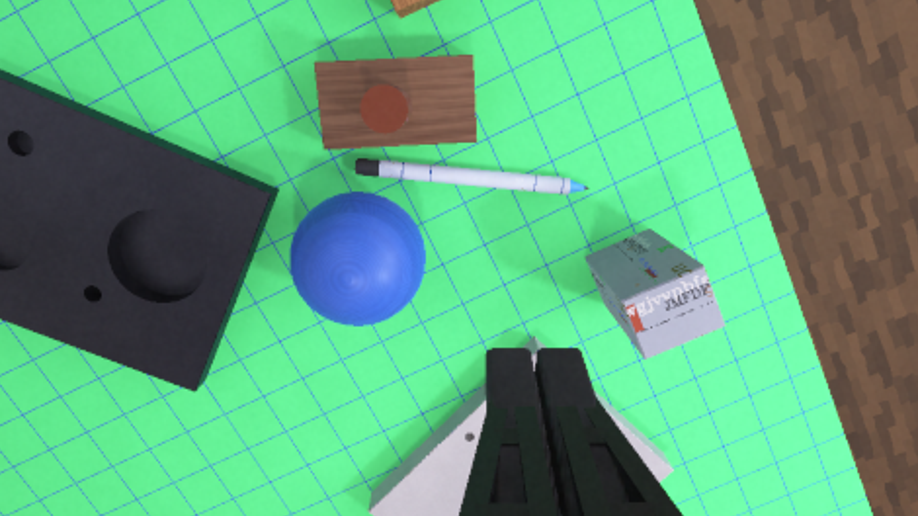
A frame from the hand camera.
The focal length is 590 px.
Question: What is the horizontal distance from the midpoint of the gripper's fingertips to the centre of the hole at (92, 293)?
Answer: ~0.21 m

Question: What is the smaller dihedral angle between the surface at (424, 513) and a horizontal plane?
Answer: ~0 degrees

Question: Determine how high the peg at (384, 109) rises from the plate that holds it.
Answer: ~0.03 m

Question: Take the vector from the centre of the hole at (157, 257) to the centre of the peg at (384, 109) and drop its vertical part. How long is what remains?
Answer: ~0.15 m

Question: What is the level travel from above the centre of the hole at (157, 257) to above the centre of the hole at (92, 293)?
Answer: ~0.04 m

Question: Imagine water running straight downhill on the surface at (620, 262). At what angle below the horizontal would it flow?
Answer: ~90 degrees

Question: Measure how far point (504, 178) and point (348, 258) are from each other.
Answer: ~0.10 m

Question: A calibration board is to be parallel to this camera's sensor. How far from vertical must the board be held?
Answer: ~74 degrees

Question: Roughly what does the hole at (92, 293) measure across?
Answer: ~0.01 m

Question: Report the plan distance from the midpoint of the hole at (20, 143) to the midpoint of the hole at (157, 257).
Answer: ~0.08 m

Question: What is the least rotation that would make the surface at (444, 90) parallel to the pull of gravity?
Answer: ~90 degrees

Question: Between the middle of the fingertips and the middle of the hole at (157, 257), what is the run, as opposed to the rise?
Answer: ~0.17 m

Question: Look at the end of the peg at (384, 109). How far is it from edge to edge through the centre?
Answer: ~0.02 m

